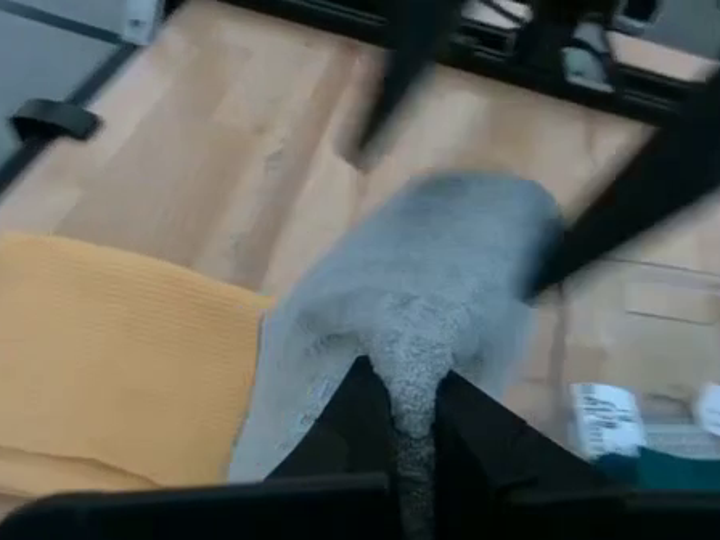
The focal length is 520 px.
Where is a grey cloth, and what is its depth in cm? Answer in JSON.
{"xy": [407, 302], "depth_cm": 10.0}
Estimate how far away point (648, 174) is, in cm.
9.4
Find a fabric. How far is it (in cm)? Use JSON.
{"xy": [77, 391], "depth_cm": 26.1}
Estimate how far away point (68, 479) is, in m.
0.24
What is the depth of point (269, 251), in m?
0.36
